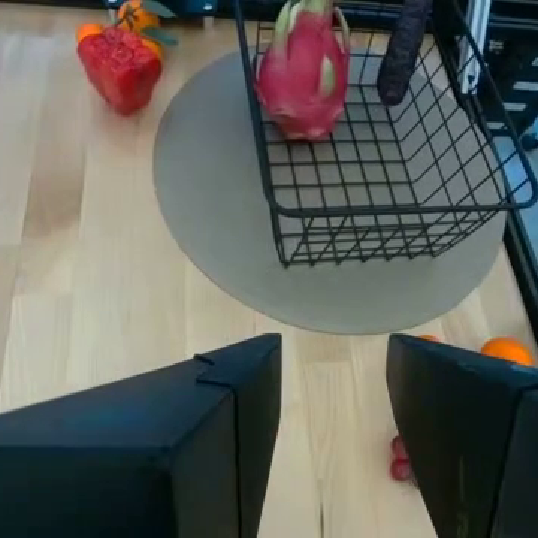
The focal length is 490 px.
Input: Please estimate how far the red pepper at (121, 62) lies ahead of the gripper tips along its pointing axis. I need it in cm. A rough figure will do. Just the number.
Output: 39
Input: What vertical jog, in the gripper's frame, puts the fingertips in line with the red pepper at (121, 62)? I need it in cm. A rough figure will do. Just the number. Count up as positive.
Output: 9
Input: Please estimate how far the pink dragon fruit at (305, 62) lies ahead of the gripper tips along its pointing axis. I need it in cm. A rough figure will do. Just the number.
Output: 38
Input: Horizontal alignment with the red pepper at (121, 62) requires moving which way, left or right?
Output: left
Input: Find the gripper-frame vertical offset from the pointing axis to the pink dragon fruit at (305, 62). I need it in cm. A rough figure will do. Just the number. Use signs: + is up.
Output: 9
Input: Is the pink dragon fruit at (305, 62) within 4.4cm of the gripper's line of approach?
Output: No
